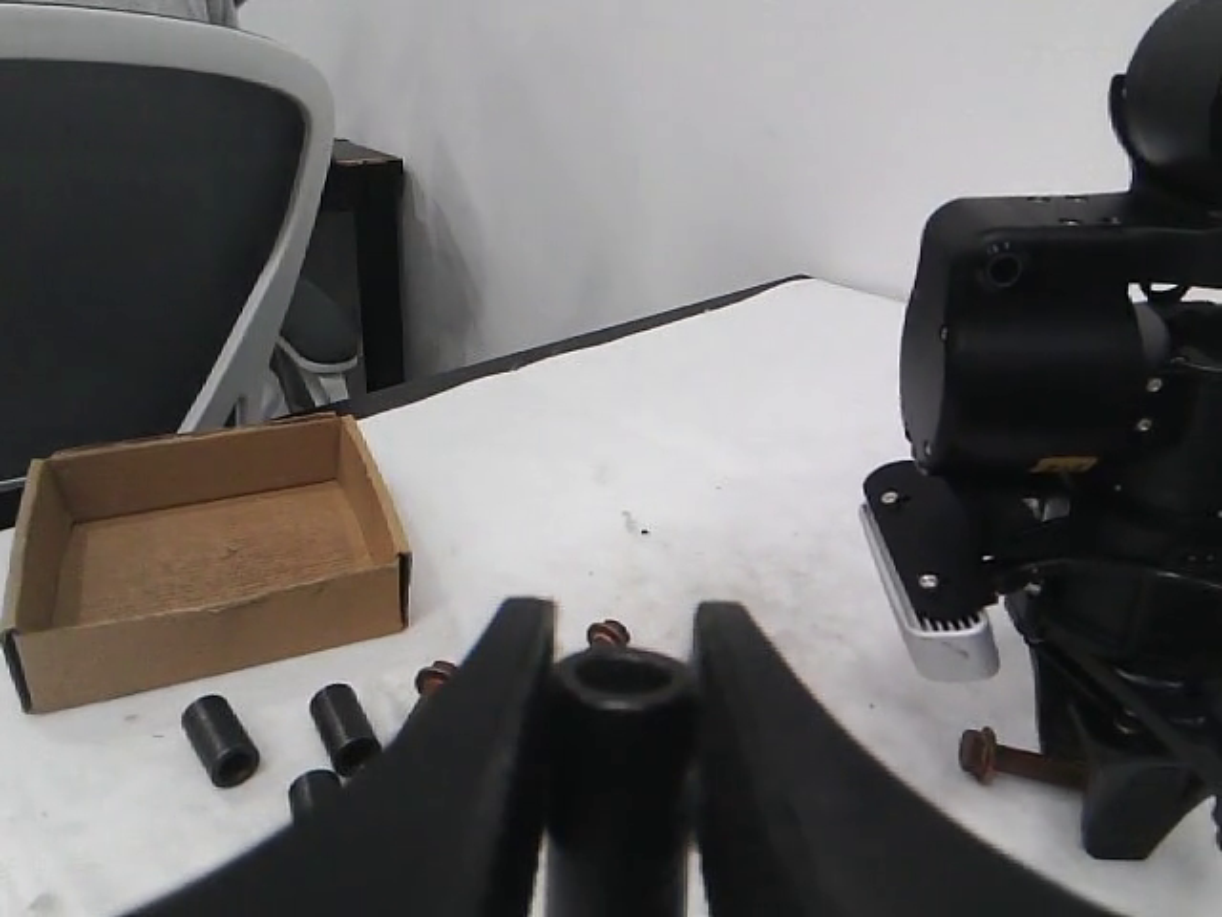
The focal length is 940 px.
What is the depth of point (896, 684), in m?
0.408
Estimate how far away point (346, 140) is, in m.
1.641
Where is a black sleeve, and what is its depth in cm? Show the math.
Pixel: (619, 734)
Edge pixels: (548, 780), (687, 782)
Apparent size = sqrt((687 - 548)**2 + (782 - 780)**2) = 139 px
True size ~ 1.5 cm
Distance from the camera = focal length * true size / apparent size = 940 * 1.5 / 139 = 10.1 cm
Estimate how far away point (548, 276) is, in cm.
131.8
